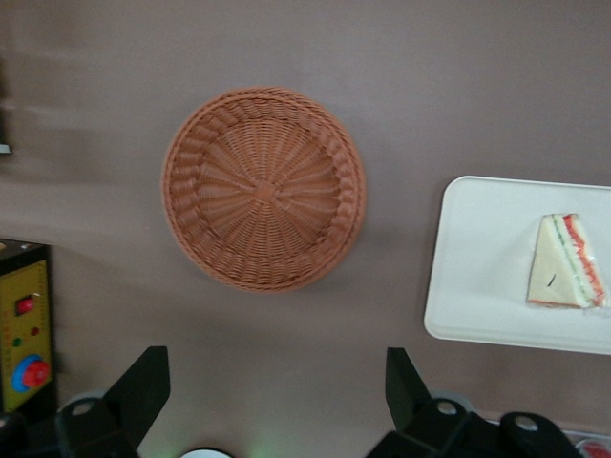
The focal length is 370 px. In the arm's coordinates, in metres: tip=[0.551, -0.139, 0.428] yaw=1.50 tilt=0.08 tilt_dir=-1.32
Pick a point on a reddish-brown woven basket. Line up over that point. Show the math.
Reddish-brown woven basket: pixel (263, 176)
Going straight down, the gripper lands at: (319, 216)
Error right in the image ≈ -0.085 m
Error up in the image ≈ 0.061 m
Image right, in the arm's axes = (cos(yaw), sin(yaw)) = (cos(1.50), sin(1.50)) = (0.071, 0.997)
Image up, in the arm's axes = (-sin(yaw), cos(yaw)) = (-0.997, 0.071)
Move = error right × image right + error up × image up = -0.085 × (0.071, 0.997) + 0.061 × (-0.997, 0.071) = (-0.067, -0.080) m
New position = tip + move = (0.551, -0.139) + (-0.067, -0.080) = (0.484, -0.219) m
Distance to move = √((-0.067)² + (-0.080)²) = 0.104 m
Lined up already (within 0.02 m)? 0.104 ≥ 0.02, so no
